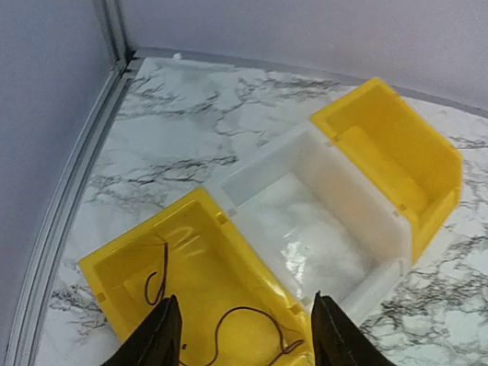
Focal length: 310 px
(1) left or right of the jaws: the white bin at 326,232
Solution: Easy: right.
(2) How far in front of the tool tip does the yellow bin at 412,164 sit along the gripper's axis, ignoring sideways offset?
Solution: 24.4 centimetres.
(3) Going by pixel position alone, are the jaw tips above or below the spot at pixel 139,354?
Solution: The jaw tips appear above the spot at pixel 139,354 in the camera image.
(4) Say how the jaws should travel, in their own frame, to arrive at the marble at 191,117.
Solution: In the end effector's own frame, reaching the marble at 191,117 takes a move of 6.7 centimetres to the left, 3.5 centimetres down and 30.9 centimetres forward.
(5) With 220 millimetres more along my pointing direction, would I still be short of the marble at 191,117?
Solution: Yes
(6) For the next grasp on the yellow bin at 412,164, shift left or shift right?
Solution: Looks like right.
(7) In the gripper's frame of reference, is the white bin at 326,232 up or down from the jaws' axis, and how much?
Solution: The gripper's vertical error to the white bin at 326,232, expressed in its own frame, is 12.1 centimetres down.
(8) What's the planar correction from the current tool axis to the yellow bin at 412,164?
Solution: Go 20.7 centimetres to the right and 7.0 centimetres down.
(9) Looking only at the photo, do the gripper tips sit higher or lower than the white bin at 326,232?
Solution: In the photo, the gripper tips appear lower than the white bin at 326,232.
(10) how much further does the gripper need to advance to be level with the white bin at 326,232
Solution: Around 18.7 centimetres to go.
